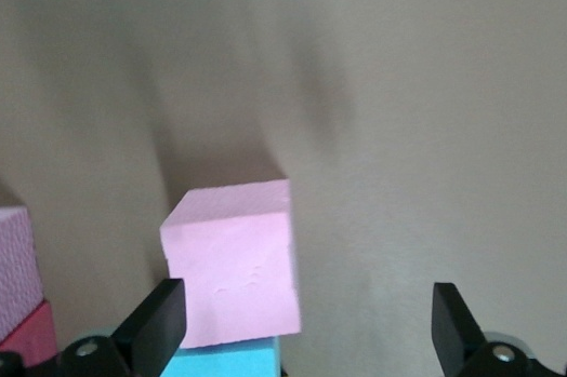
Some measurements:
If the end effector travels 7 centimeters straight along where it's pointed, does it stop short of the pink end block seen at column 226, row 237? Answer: No.
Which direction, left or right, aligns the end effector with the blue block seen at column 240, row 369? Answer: left
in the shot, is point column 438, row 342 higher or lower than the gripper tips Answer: Lower.
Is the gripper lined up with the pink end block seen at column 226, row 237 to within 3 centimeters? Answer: No.
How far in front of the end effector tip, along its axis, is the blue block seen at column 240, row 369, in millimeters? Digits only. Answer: 34
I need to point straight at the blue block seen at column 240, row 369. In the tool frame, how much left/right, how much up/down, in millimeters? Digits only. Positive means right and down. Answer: -36, 50
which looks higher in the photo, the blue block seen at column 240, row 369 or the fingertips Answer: The fingertips.
